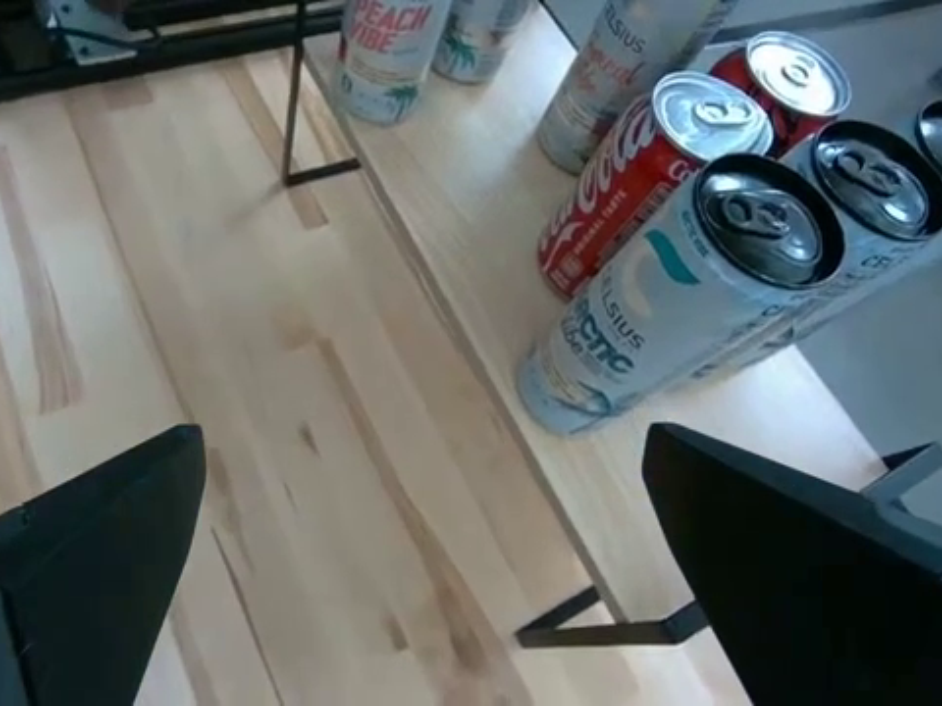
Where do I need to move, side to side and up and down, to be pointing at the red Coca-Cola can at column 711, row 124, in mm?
Right by 130 millimeters; up by 51 millimeters.
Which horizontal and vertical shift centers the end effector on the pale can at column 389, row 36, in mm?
Left by 5 millimeters; up by 93 millimeters.
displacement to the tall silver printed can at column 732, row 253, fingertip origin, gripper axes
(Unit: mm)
Right by 102 millimeters; up by 13 millimeters; forward by 104 millimeters.
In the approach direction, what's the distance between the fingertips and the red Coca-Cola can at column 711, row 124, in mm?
~189 millimeters.
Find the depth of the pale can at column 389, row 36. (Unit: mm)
~341 millimeters.
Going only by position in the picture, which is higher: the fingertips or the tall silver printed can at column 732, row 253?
The tall silver printed can at column 732, row 253.
